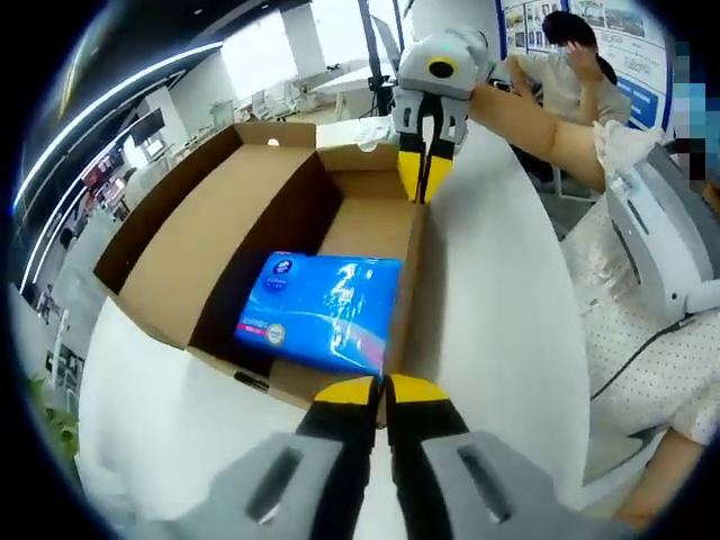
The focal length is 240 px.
- Now determine: the soft blue tissue pack near column 321, row 309 or the open brown cardboard shoe box near column 213, row 215, which is farther from the camera?
- the open brown cardboard shoe box
- please estimate depth for the white table near column 506, row 294
In cm, please.
- 22.3 cm
- Tell me if the spot at pixel column 285, row 218 is nearer to the camera than 56 cm. (yes/no)
- yes
- What depth does the camera see the spot at pixel column 560, row 192 at? In cm, please.
- 72.0 cm
- closer to camera: the spot at pixel column 521, row 279 or the spot at pixel column 378, row 232?
- the spot at pixel column 521, row 279
- Quick one: the spot at pixel column 534, row 219 or the spot at pixel column 503, row 282, which is farther out from the camera?
- the spot at pixel column 534, row 219
- Quick one: depth of the spot at pixel column 205, row 147? In cm, please.
- 23.5 cm
- So how far is the open brown cardboard shoe box near column 213, row 215 from the white table near column 506, row 294? In cm, please.
- 33.0 cm
